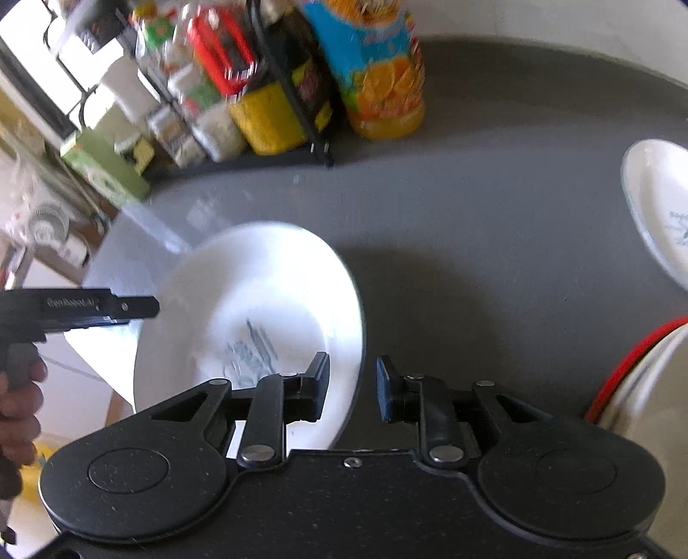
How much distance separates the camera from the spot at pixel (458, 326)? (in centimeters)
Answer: Maybe 22.5 centimeters.
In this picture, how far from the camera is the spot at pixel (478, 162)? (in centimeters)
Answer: It's roughly 27.2 centimeters from the lens.
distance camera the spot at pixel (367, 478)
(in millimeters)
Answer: I'd say 50 millimeters.
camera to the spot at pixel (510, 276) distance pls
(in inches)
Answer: Around 8.9 inches.
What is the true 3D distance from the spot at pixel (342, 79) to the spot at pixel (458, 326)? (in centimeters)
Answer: ~23.7 centimeters
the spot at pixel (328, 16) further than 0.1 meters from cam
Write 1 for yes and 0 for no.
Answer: 1
